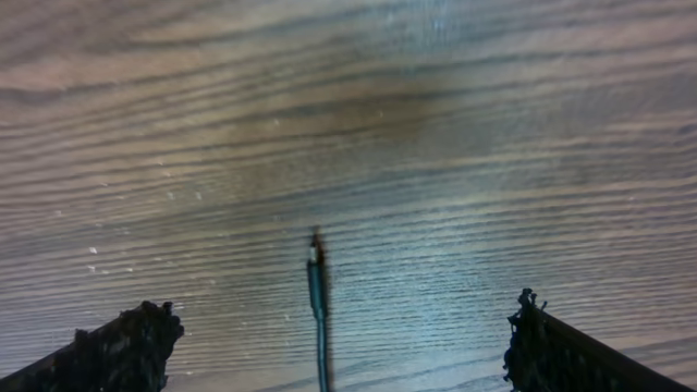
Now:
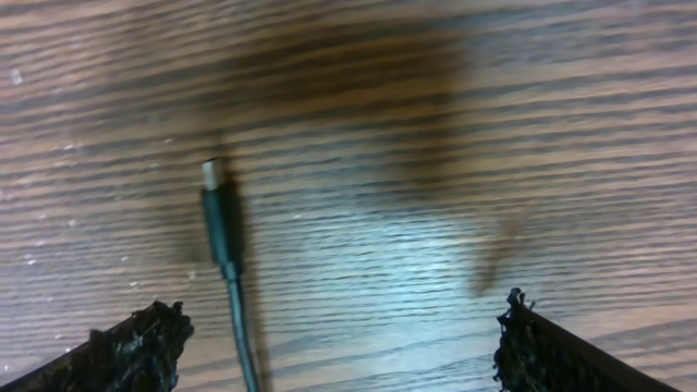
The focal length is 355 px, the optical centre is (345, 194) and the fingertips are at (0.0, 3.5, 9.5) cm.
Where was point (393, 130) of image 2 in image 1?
[425, 226]
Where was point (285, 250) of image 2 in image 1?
[352, 300]
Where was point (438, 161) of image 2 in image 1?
[453, 244]
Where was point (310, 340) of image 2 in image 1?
[366, 364]
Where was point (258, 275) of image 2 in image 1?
[332, 317]
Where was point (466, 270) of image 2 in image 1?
[473, 313]
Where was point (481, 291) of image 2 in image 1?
[484, 327]
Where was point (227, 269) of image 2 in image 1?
[318, 312]
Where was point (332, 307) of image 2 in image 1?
[381, 340]
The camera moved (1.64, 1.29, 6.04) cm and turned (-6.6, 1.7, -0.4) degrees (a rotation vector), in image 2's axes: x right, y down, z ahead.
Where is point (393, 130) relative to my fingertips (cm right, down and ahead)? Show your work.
Match in image 1: (425, 226)
Lens distortion: small
With the camera's turn undone = (425, 226) rotated by (6.6, -1.7, 0.4) degrees = (414, 185)
Disparity in y = 185 − 130 = 55 px
Pixels from centre = 185 − 194 = -9 px
Depth = (focal length × move down − pixels from centre × move ahead) / disparity = (355 × 1.29 − (-9) × 6.04) / 55 = (457.95 − (-54.36)) / 55 = 512.31 / 55 = 9.3 cm
Right of the camera = (x − centre x) × depth / focal length = (393 − 345) × 9.3 / 355 = 1.3 cm
Down from the camera = (y − centre y) × depth / focal length = (130 − 194) × 9.3 / 355 = -1.7 cm
Offset = (right, down, depth) − fingertips = (1.3, -1.7, 9.3) − (0.0, 3.5, 9.5) = (1.3, -5.2, -0.2) cm
Between the fingers? no
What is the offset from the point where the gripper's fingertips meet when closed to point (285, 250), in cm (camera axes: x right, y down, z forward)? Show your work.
Match in image 1: (352, 300)
Lens distortion: small
With the camera's turn undone = (352, 300) rotated by (6.6, -1.7, 0.4) degrees = (341, 257)
Disparity in x = 341 − 285 = 56 px
Pixels from centre = 341 − 345 = -4 px
Depth = (focal length × move right − pixels from centre × move ahead) / disparity = (355 × 1.64 − (-4) × 6.04) / 56 = (582.2 − (-24.16)) / 56 = 606.36 / 56 = 10.8 cm
Right of the camera = (x − centre x) × depth / focal length = (285 − 345) × 10.8 / 355 = -1.8 cm
Down from the camera = (y − centre y) × depth / focal length = (250 − 194) × 10.8 / 355 = 1.7 cm
Offset = (right, down, depth) − fingertips = (-1.8, 1.7, 10.8) − (0.0, 3.5, 9.5) = (-1.8, -1.8, 1.3) cm
Between the fingers? no
